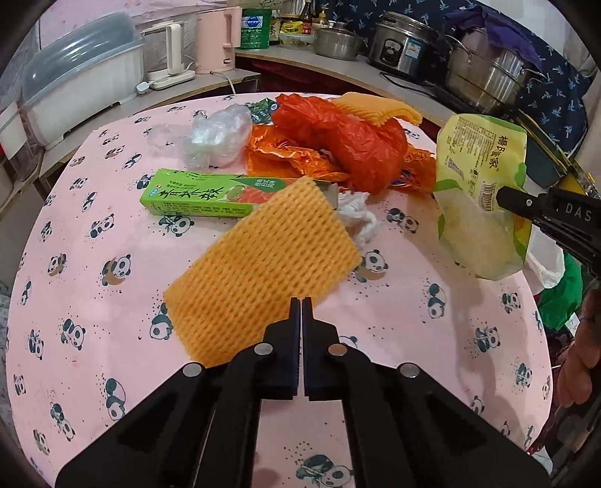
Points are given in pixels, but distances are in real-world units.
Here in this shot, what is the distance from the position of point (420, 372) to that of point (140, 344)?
172 mm

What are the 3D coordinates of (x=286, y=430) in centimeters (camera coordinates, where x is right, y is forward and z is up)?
(-0.9, 10.9, -11.6)

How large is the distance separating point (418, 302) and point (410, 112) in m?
0.179

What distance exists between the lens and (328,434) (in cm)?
10.9

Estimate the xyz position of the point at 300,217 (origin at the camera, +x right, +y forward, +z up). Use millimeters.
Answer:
(0, 136, 16)

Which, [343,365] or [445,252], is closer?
[343,365]

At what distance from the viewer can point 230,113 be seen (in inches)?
7.84

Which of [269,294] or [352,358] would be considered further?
[269,294]

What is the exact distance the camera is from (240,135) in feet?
0.669

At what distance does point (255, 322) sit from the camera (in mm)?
123

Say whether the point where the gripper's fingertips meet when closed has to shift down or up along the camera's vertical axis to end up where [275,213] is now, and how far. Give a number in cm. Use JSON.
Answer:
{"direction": "up", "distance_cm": 5.2}

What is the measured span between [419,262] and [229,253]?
0.167 m

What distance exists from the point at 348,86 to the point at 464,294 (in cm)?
55.9

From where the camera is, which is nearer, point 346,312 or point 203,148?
point 346,312

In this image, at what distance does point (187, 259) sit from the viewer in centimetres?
16.9

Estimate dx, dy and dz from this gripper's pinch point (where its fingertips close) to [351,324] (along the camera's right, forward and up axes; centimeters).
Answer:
(3.6, 2.5, -2.3)

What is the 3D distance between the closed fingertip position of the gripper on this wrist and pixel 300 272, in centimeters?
1.8

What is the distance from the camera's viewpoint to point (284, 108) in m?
0.192

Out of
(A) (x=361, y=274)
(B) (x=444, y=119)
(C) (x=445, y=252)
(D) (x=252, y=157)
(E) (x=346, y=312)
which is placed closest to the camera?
(E) (x=346, y=312)

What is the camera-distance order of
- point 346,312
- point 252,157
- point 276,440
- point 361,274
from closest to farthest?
point 276,440 < point 346,312 < point 361,274 < point 252,157

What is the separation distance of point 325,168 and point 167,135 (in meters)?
0.253

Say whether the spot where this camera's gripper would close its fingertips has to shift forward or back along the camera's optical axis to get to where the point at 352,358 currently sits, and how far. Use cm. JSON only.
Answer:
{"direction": "back", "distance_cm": 6.0}

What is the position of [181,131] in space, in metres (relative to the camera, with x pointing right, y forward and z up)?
(-0.180, 0.285, 0.168)

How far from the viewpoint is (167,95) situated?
440mm

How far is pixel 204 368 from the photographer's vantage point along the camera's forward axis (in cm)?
6.5

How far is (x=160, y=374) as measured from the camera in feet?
0.387

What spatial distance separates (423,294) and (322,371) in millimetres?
146
